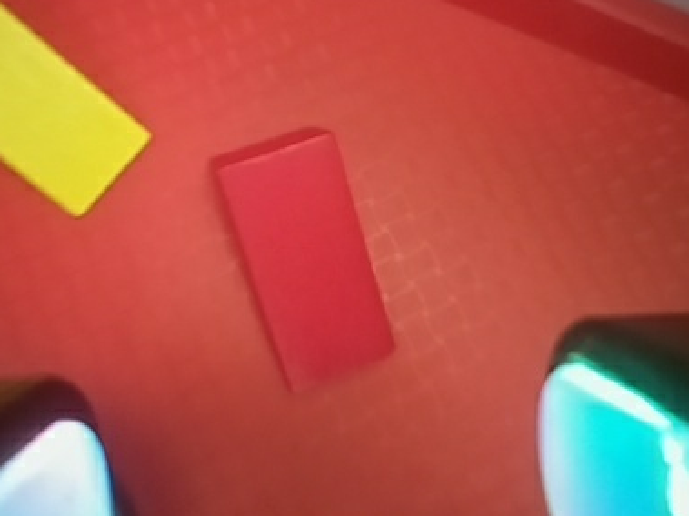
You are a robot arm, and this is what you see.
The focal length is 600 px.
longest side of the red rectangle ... 59 mm
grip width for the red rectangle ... 29 mm
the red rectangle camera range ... 143 mm
